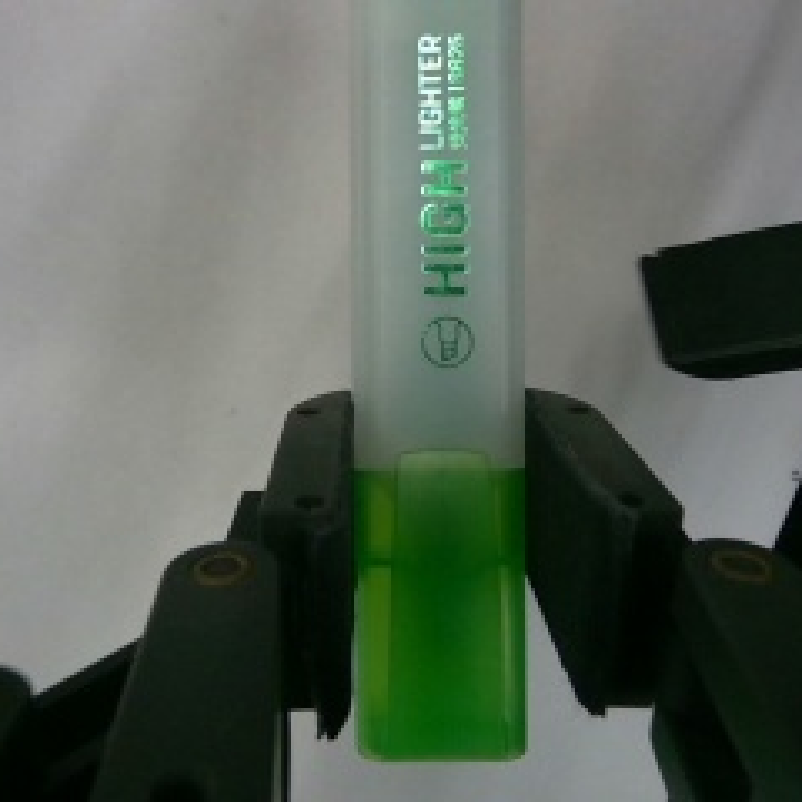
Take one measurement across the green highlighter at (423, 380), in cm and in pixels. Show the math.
Real span ≈ 2.0 cm
Endpoints: (355, 380), (522, 380)
Span in the image = 522 - 355 = 167 px
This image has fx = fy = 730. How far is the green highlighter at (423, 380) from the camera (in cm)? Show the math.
Depth = focal length × real span / span in the image = 730 × 2.0 / 167 = 8.7 cm
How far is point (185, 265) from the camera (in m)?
0.17
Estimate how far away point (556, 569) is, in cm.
8.2
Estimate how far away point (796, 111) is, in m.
0.20
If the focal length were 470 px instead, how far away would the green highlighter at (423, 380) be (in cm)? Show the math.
Depth = focal length × real span / span in the image = 470 × 2.0 / 167 = 5.6 cm
